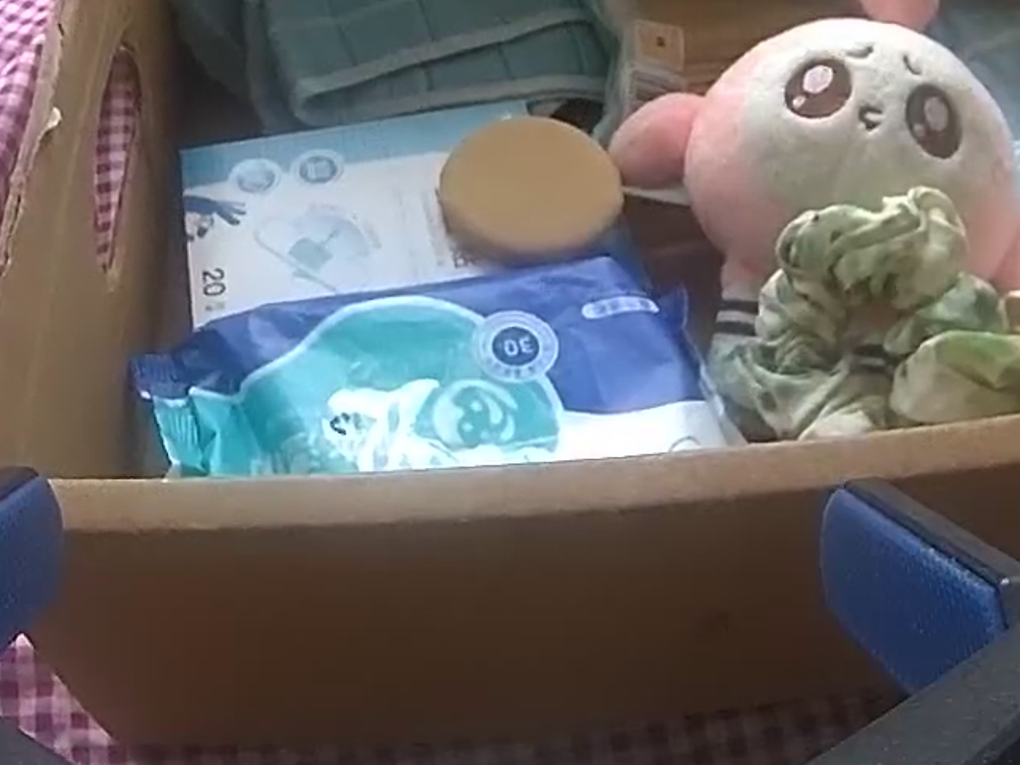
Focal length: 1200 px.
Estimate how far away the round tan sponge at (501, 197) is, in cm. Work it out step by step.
Actual size: about 5.4 cm
Edges: (440, 214), (615, 166)
Size in pixels = sqrt((615 - 440)^2 + (214 - 166)^2) = 181 px
Depth = focal length * actual size / size in pixels = 1200 * 5.4 / 181 = 35.8 cm
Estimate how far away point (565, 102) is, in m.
0.393
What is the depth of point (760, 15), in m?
0.416
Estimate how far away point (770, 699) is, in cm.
25.5
